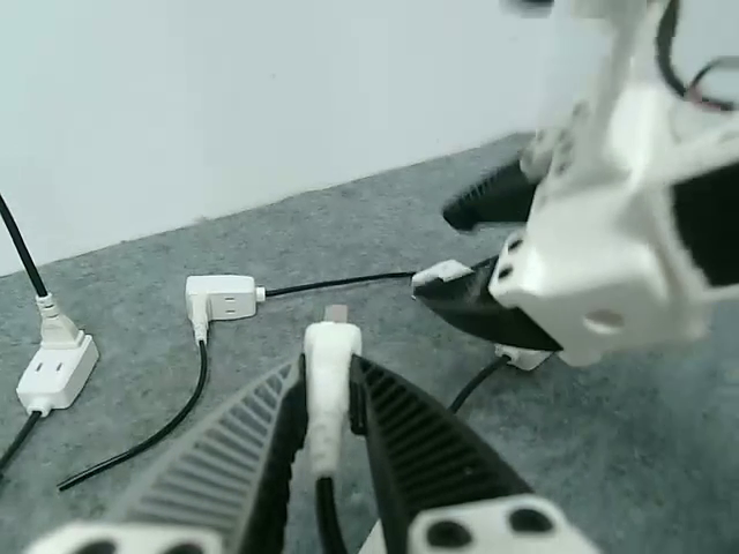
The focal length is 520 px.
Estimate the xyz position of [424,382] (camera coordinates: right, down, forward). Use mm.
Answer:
(37, 68, 343)

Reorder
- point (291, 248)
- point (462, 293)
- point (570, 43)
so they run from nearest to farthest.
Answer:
point (462, 293)
point (291, 248)
point (570, 43)

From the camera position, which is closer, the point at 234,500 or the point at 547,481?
the point at 234,500

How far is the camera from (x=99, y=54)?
39.8 cm

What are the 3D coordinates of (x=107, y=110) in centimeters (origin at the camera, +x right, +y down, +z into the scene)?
(-20.8, -13.5, 41.9)

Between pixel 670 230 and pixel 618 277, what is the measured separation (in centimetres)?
1.6

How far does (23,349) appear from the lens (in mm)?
354

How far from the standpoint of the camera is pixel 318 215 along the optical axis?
1.751ft

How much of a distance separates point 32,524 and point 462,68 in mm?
599

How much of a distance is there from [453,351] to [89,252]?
0.325m

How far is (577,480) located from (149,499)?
266 millimetres

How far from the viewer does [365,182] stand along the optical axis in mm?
605

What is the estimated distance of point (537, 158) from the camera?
0.198 m

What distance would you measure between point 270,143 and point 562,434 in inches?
14.78

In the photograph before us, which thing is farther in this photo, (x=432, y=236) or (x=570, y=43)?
(x=570, y=43)

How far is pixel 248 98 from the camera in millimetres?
486

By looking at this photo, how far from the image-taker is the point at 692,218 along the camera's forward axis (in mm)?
122

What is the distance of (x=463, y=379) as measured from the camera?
34.7cm

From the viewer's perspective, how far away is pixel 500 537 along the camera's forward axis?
0.070 metres

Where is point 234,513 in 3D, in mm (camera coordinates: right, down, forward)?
(-20, 35, 78)

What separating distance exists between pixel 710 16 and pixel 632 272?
68.0cm

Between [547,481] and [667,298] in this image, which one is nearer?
[667,298]

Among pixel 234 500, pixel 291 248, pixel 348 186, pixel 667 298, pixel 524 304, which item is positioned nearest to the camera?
pixel 234 500
